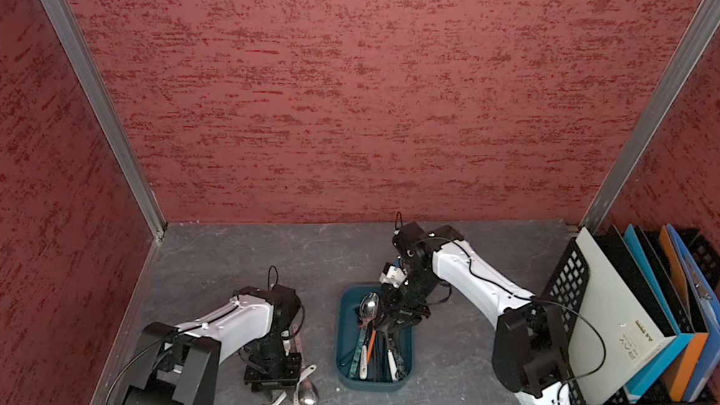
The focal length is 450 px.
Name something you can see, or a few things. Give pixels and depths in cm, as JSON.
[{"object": "orange folder", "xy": [679, 387], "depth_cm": 81.1}]
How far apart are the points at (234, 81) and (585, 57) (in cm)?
71.9
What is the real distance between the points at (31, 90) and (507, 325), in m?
0.874
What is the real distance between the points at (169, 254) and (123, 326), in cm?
21.0
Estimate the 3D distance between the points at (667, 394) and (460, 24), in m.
0.797
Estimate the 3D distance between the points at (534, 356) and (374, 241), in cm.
64.3
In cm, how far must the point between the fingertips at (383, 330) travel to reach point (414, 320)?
8.6
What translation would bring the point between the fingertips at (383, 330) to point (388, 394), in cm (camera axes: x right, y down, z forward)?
0.8, 12.8, -3.0
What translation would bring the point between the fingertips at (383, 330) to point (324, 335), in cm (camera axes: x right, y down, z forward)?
-12.9, 2.0, 5.4
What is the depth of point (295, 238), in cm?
120.8
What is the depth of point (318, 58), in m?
0.900
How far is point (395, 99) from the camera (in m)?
0.975
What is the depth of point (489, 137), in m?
1.051
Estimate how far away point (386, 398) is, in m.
0.925
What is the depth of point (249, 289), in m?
0.736
